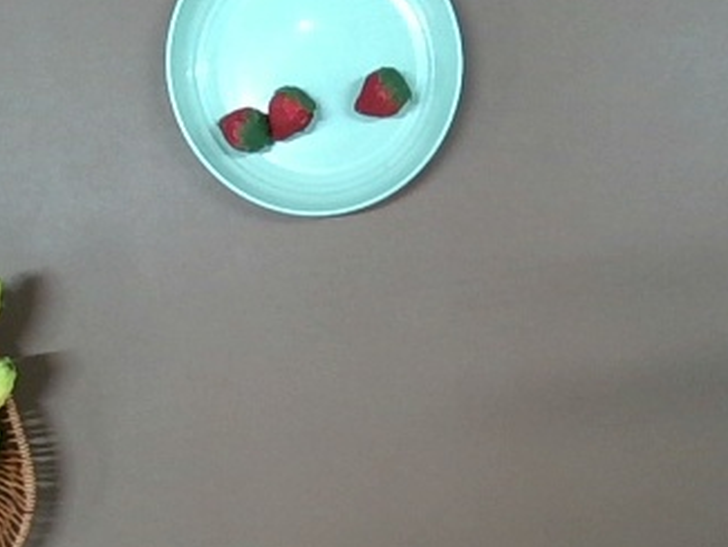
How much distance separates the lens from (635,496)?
639mm

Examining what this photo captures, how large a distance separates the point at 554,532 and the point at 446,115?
318 mm

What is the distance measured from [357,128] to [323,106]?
28mm

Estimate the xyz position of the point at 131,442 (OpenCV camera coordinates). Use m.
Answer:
(-0.174, 0.127, 0.643)

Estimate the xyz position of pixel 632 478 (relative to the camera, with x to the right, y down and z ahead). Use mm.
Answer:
(202, 154, 637)

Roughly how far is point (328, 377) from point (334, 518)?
10.9cm

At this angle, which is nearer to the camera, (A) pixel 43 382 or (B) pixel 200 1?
(B) pixel 200 1

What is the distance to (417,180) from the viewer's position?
0.623 metres

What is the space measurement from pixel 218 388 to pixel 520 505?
0.797ft

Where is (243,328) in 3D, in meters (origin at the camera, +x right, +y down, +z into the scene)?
(-0.088, 0.041, 0.634)

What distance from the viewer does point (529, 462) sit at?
25.13 inches

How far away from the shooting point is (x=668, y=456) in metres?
0.635

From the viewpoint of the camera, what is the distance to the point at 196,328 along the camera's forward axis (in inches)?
25.01

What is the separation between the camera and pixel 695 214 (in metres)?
0.621

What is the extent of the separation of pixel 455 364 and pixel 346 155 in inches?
6.65

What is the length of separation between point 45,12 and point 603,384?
1.557ft

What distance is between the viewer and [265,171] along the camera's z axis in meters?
0.613

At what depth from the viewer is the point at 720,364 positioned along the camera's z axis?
629 millimetres

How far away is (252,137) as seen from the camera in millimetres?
594
